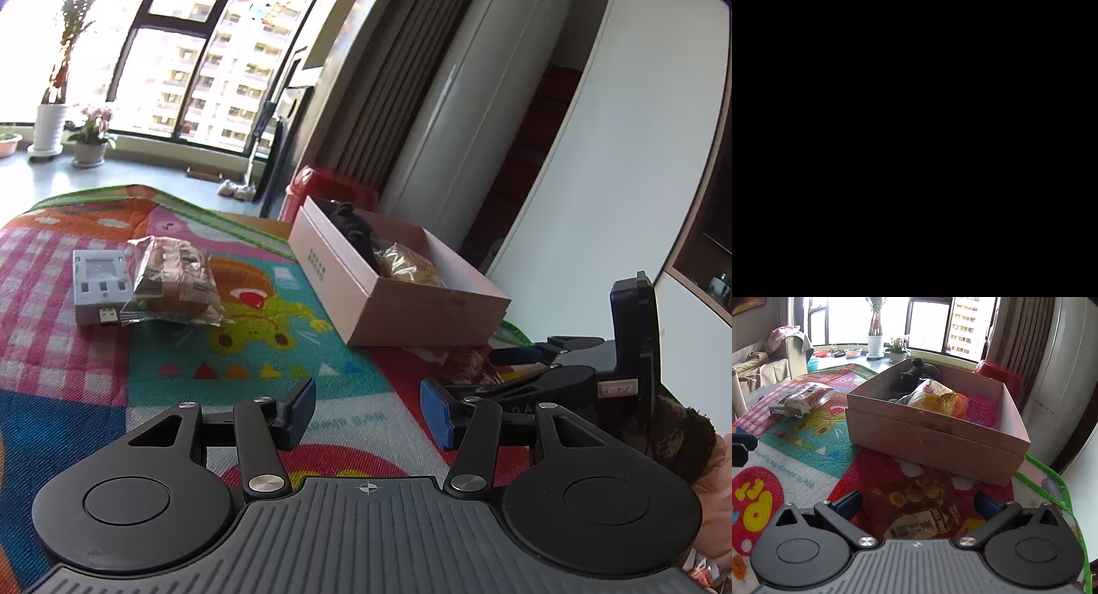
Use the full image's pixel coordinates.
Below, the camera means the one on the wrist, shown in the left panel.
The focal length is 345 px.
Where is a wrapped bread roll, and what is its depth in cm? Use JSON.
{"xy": [176, 284], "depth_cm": 20.3}
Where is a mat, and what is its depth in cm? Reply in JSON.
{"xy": [151, 357], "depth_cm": 18.4}
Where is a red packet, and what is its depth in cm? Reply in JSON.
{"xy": [462, 361], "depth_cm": 34.8}
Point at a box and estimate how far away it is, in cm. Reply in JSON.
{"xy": [412, 300], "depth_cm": 29.1}
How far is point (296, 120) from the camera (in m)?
1.354
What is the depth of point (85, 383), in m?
0.139
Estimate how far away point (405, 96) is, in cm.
106.1
